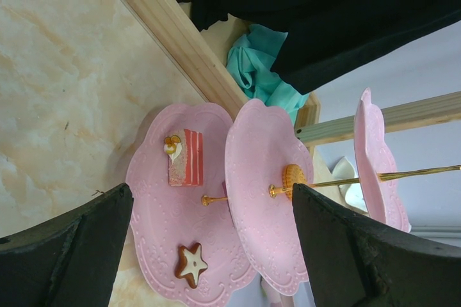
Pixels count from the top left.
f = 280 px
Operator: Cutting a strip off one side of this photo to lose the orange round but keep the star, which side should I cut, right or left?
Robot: right
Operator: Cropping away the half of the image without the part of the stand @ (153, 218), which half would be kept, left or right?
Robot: left
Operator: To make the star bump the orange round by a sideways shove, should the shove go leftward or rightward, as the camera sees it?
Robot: rightward
